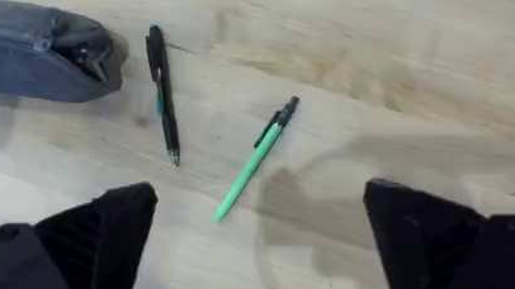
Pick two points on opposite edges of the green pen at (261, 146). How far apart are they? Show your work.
True size ≈ 14.4 cm
Opposite edges: (214, 218), (295, 97)
Size in the image = √((295 − 214)² + (218 − 97)²) = 146 px
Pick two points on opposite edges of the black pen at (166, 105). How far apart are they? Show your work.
True size ≈ 14.3 cm
Opposite edges: (151, 25), (177, 165)
Size in the image = √((177 − 151)² + (165 − 25)²) = 142 px
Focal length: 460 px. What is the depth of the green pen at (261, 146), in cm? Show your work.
Distance from the camera = focal length × true size / size in the image = 460 × 14.4 / 146 = 45.4 cm
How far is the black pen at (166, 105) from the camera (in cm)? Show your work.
Distance from the camera = focal length × true size / size in the image = 460 × 14.3 / 142 = 46.3 cm
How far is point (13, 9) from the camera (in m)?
0.428
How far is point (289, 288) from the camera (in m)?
0.457
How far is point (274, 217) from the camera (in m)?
0.459
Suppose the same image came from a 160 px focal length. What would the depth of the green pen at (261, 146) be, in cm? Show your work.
Distance from the camera = focal length × true size / size in the image = 160 × 14.4 / 146 = 15.8 cm
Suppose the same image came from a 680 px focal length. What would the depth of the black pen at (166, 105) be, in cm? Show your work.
Distance from the camera = focal length × true size / size in the image = 680 × 14.3 / 142 = 68.5 cm
